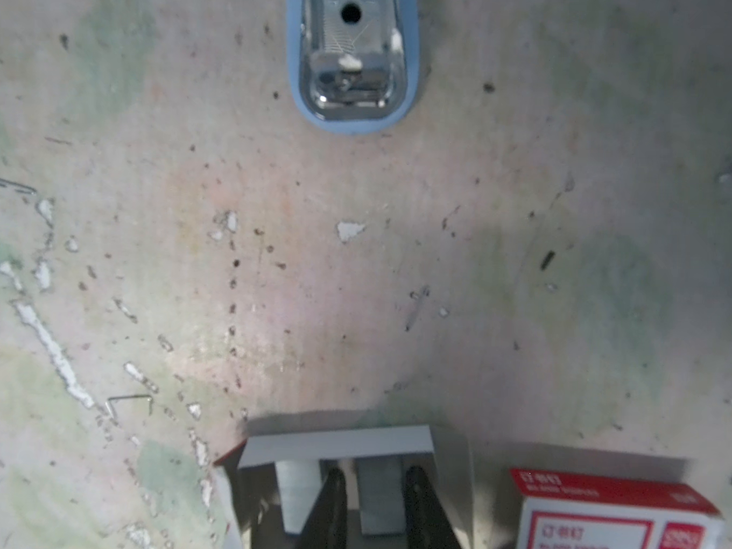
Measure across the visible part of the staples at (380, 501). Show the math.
Physical size: about 2.1 cm
Opposite edges: (379, 456), (381, 535)
Size in the image = sqrt((381 - 379)^2 + (535 - 456)^2) = 79 px
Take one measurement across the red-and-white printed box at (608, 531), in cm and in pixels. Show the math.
Physical size: about 5.2 cm
Opposite edges: (519, 528), (719, 536)
Size in the image = sqrt((719 - 519)^2 + (536 - 528)^2) = 200 px
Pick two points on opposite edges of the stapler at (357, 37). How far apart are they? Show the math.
Physical size: about 2.9 cm
Opposite edges: (287, 37), (419, 37)
Size in the image = 419 - 287 = 132 px
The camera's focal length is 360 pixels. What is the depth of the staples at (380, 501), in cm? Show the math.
Distance = focal length * physical size / size in the image = 360 * 2.1 / 79 = 9.6 cm
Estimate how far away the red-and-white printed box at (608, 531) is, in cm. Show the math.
Distance = focal length * physical size / size in the image = 360 * 5.2 / 200 = 9.4 cm
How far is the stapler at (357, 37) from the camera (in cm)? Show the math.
Distance = focal length * physical size / size in the image = 360 * 2.9 / 132 = 7.9 cm
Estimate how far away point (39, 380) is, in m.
0.102
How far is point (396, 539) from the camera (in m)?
0.097
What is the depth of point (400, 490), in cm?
9.5
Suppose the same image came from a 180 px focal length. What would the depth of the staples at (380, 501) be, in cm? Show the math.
Distance = focal length * physical size / size in the image = 180 * 2.1 / 79 = 4.8 cm
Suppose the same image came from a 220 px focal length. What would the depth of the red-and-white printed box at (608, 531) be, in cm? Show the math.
Distance = focal length * physical size / size in the image = 220 * 5.2 / 200 = 5.7 cm
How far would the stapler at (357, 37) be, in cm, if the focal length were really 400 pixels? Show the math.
Distance = focal length * physical size / size in the image = 400 * 2.9 / 132 = 8.8 cm
